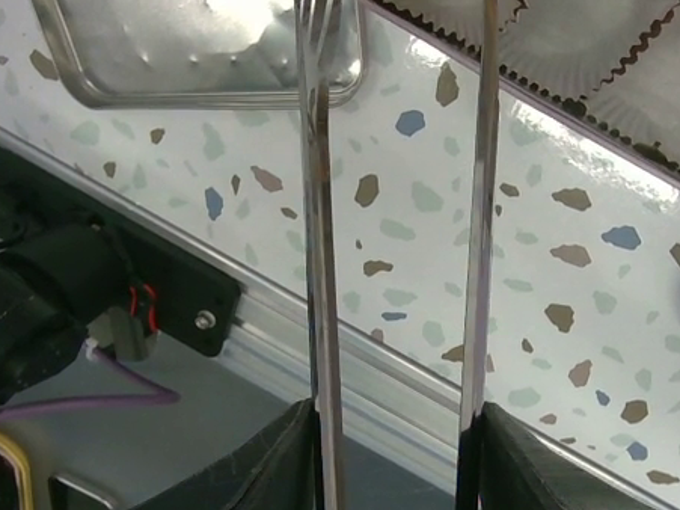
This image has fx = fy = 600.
Q: So is the frilled white paper cup seen at <587, 35> left of the fingers, or right of them?
Options: right | left
A: right
Q: How much approach distance remains between the fingertips and the frilled white paper cup seen at <587, 35>?
Options: 34.7 cm | 17.0 cm | 8.3 cm | 70.8 cm
A: 17.0 cm
